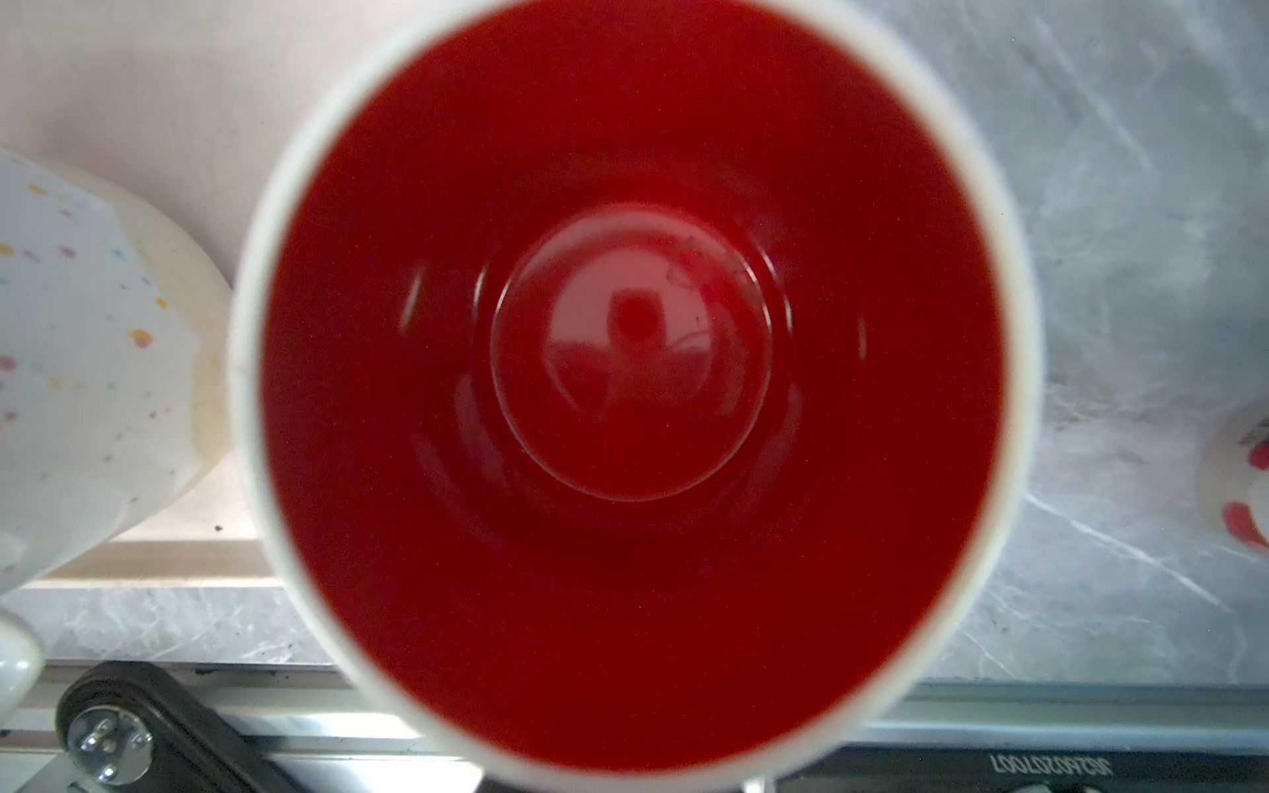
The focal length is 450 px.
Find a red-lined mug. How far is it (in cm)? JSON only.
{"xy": [632, 299], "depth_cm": 12.2}
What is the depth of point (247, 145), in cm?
12.0
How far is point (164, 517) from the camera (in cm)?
14.1
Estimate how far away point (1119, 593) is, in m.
0.15
